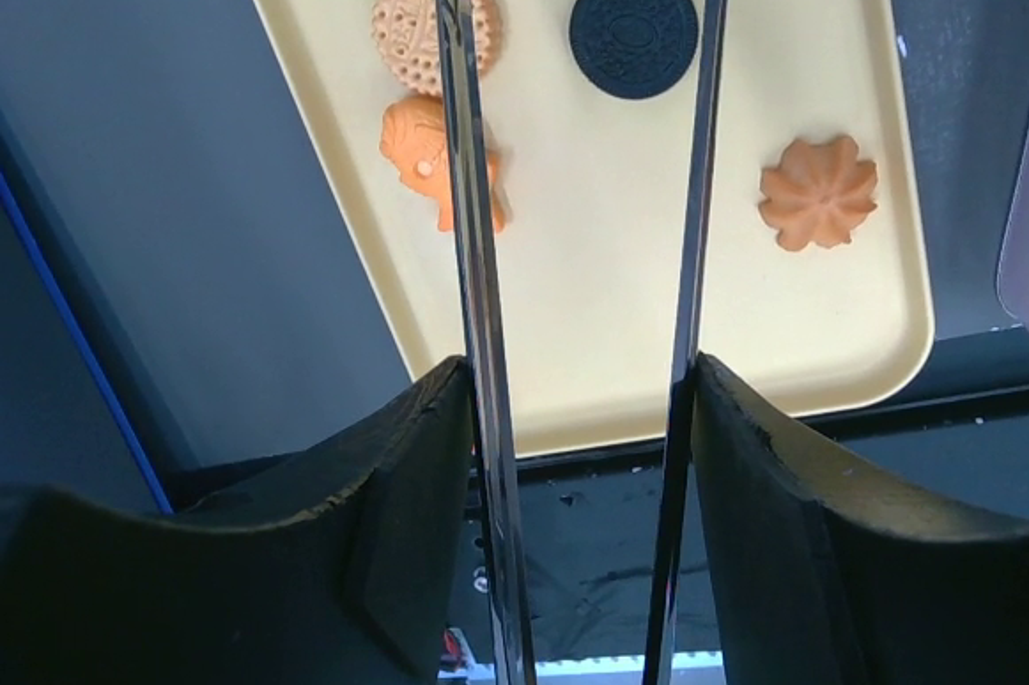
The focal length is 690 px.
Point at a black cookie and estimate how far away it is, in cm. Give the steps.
Location: (634, 25)
Edge pixels: (571, 31), (696, 31)
Span in the image = 696 - 571 = 125 px
Real span: about 4.4 cm
Distance = focal length * real span / span in the image = 690 * 4.4 / 125 = 24.3 cm
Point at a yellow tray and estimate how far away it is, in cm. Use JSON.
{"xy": [827, 330], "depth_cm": 28.4}
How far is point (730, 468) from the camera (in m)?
0.11
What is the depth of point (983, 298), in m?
0.27
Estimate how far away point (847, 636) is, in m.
0.06
